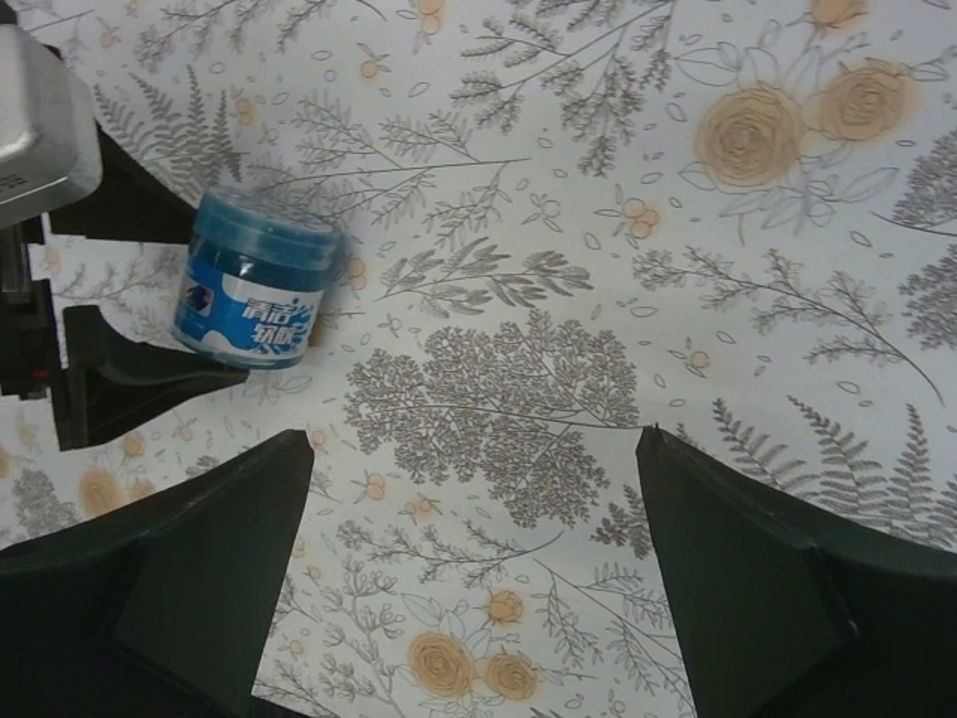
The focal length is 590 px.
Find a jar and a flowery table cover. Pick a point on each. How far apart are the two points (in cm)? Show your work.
Jar: at (263, 261), depth ≈ 25.7 cm
Flowery table cover: at (625, 216), depth ≈ 25.8 cm
Difference across the image ≈ 16.0 cm
Depth difference = 25.8 − 25.7 = 0.1 cm
Straight-line distance = √(difference across the image² + depth difference²) = √(16.0² + 0.1²) = 16.0 cm
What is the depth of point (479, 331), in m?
0.289
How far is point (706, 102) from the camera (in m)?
0.241
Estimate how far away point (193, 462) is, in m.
0.365
